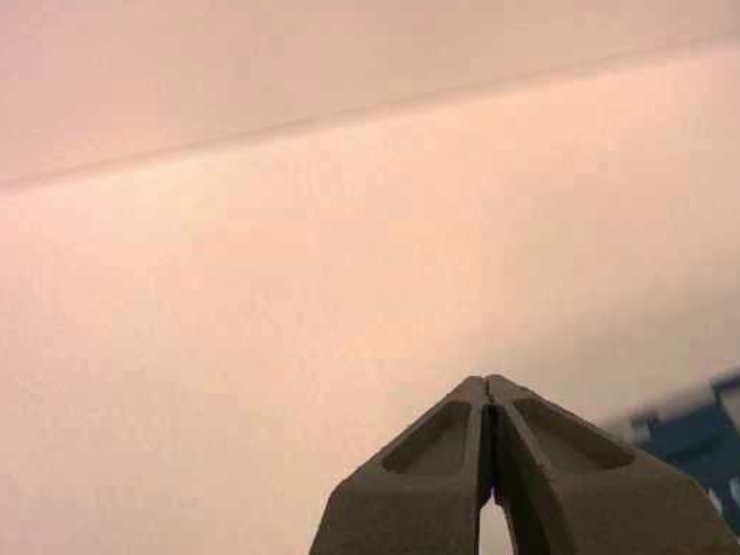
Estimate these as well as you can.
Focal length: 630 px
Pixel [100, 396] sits 47.8 cm from the camera.
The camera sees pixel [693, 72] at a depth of 59.3 cm.
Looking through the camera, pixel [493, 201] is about 53.3 cm away.
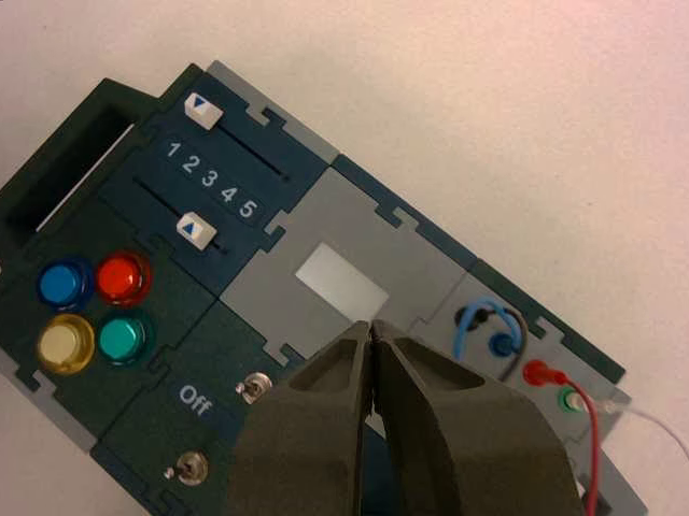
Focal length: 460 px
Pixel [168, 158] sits 26.9 cm from the camera.
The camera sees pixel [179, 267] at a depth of 25.9 cm.
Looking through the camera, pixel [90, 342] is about 25.1 cm away.
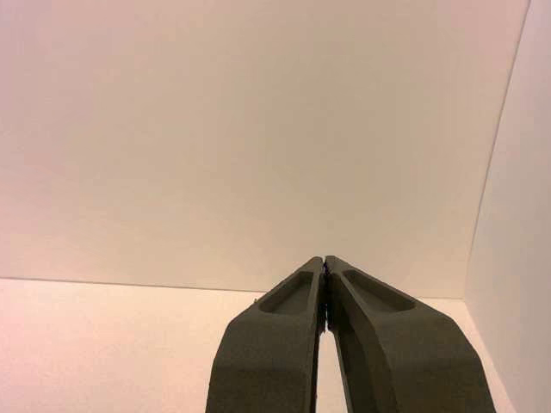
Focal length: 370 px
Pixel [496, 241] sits 54.8 cm from the camera.
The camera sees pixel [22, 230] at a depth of 71.1 cm.
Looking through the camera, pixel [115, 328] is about 62.5 cm away.
